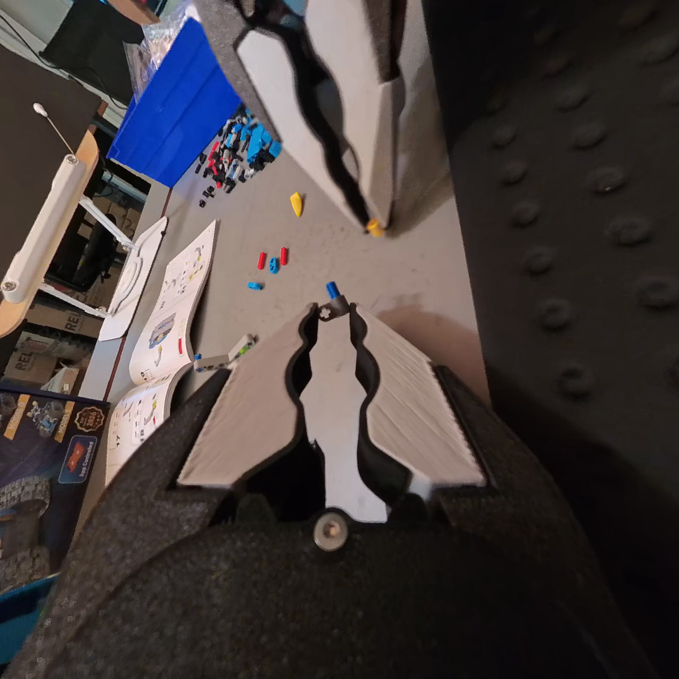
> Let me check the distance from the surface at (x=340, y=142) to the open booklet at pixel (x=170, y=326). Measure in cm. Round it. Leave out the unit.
26
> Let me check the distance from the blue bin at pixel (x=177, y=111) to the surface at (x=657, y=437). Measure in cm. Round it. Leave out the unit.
62
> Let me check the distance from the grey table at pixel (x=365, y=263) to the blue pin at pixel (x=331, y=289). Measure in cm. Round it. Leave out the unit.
6
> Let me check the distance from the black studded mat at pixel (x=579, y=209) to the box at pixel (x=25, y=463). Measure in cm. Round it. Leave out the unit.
51
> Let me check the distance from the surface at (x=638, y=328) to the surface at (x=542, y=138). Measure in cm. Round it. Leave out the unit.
8
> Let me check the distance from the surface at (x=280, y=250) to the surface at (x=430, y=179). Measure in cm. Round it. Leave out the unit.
13
